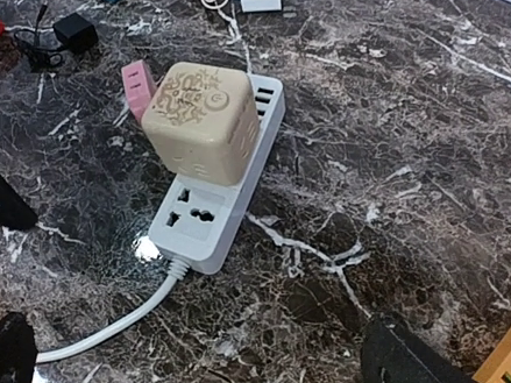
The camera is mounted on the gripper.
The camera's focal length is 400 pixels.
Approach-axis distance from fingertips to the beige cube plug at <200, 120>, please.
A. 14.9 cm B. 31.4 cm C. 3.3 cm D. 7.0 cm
A. 14.9 cm
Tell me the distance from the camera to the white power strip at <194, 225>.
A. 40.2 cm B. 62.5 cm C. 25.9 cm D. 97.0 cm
C. 25.9 cm
